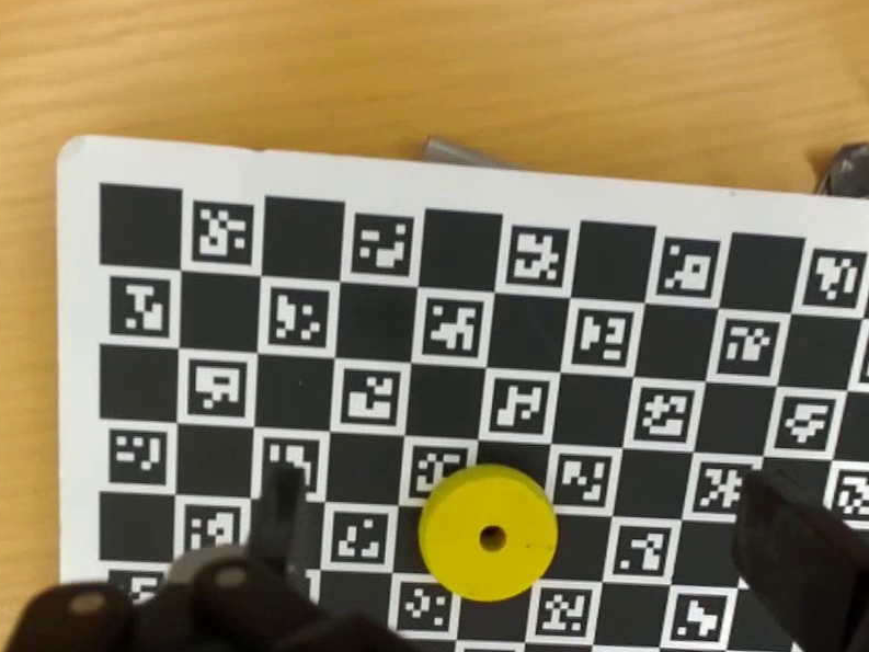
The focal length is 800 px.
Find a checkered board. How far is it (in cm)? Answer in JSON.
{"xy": [386, 322], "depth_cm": 20.4}
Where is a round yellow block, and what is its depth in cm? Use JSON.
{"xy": [488, 530], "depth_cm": 21.5}
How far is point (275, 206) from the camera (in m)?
0.195
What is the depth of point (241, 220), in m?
0.196
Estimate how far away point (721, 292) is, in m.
0.207
